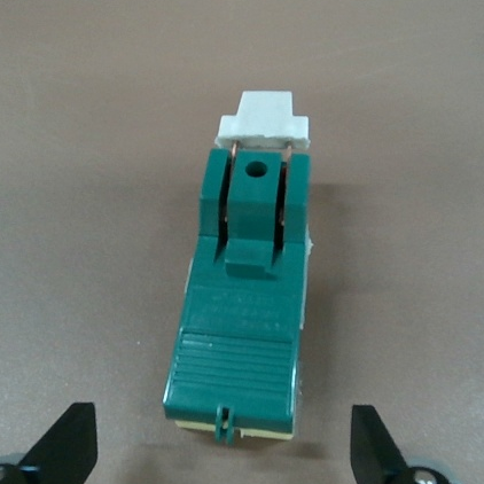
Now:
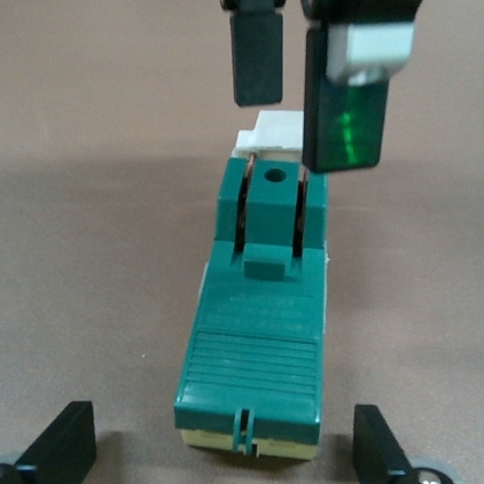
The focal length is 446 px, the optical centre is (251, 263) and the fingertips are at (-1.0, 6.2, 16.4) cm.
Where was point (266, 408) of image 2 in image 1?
[245, 406]
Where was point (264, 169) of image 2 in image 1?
[245, 162]
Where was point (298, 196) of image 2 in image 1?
[279, 188]
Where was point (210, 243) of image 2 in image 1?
[196, 235]
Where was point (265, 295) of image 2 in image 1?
[246, 294]
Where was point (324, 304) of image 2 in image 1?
[302, 300]
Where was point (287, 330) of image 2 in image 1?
[265, 330]
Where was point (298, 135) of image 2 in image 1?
[281, 122]
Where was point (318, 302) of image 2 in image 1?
[296, 300]
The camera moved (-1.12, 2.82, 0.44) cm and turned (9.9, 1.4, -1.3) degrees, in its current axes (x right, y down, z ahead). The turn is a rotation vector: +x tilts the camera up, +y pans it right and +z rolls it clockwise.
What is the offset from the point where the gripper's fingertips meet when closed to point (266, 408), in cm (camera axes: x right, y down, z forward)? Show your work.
Match in image 1: (245, 406)
Lens distortion: small
With the camera's turn undone = (245, 406) rotated by (-9.9, -1.4, 1.3) degrees = (229, 497)
Shift in y = 497 − 408 = 89 px
Pixels from centre = 497 − 263 = 234 px
Depth = (focal length × move down − pixels from centre × move ahead) / shift = (446 × 2.82 − 234 × 0.44) / 89 = (1257.72 − 102.96) / 89 = 1154.76 / 89 = 13.0 cm
Right of the camera = (x − centre x) × depth / focal length = (266 − 251) × 13.0 / 446 = 0.4 cm
Down from the camera = (y − centre y) × depth / focal length = (408 − 263) × 13.0 / 446 = 4.2 cm
From the fingertips = (right, down, depth) − fingertips = (0.4, 4.2, 13.0) − (-1.0, 6.2, 16.4) = (1.4, -2.0, -3.4) cm
Between the fingers? no
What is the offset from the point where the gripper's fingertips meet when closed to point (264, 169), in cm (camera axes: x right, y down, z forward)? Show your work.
Match in image 1: (245, 162)
Lens distortion: small
With the camera's turn undone = (245, 162) rotated by (-9.9, -1.4, 1.3) degrees = (236, 240)
Shift in y = 240 − 169 = 71 px
Pixels from centre = 240 − 263 = -23 px
Depth = (focal length × move down − pixels from centre × move ahead) / shift = (446 × 2.82 − (-23) × 0.44) / 71 = (1257.72 − (-10.12)) / 71 = 1267.84 / 71 = 17.9 cm
Right of the camera = (x − centre x) × depth / focal length = (264 − 251) × 17.9 / 446 = 0.5 cm
Down from the camera = (y − centre y) × depth / focal length = (169 − 263) × 17.9 / 446 = -3.8 cm
From the fingertips = (right, down, depth) − fingertips = (0.5, -3.8, 17.9) − (-1.0, 6.2, 16.4) = (1.5, -10.0, 1.5) cm
Between the fingers? no
